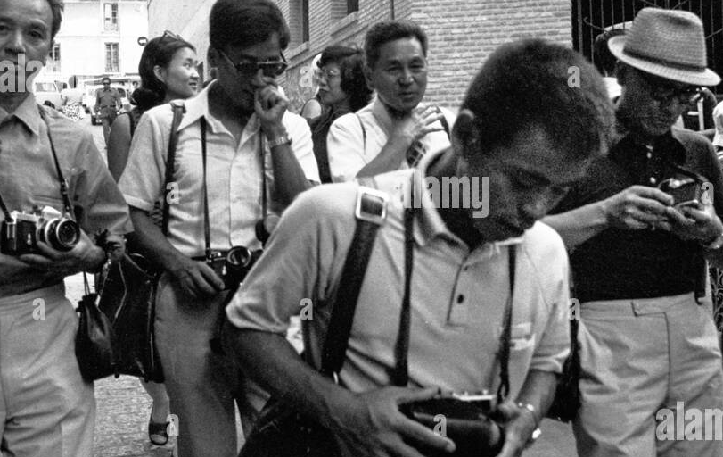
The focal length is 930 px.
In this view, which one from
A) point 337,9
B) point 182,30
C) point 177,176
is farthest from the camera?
point 182,30

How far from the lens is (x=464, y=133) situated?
1853 millimetres

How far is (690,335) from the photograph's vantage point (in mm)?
2946

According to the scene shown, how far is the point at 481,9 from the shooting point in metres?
12.2

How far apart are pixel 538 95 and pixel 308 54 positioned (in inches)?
682

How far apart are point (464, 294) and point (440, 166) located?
27cm

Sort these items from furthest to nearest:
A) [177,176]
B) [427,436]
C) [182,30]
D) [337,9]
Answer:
[182,30]
[337,9]
[177,176]
[427,436]

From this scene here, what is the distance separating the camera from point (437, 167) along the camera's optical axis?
190 centimetres

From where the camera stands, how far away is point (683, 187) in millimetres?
2873

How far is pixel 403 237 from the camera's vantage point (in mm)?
1866

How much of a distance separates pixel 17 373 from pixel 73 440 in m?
0.27

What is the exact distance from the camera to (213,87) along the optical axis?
354 centimetres

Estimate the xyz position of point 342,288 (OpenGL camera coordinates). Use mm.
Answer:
(-36, -119, -1845)

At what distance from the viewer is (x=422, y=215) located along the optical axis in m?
1.87

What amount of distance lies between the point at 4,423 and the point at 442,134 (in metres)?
1.99

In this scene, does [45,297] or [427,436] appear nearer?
[427,436]

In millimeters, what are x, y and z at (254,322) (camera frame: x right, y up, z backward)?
(-218, -194, -1937)

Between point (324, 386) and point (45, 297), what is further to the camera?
point (45, 297)

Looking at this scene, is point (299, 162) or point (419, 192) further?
point (299, 162)

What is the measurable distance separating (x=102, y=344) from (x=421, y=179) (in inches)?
55.9

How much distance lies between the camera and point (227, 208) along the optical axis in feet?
11.4

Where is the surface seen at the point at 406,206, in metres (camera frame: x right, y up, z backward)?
(0.09, 0.04, -1.88)

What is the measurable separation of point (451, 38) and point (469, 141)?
35.2 ft
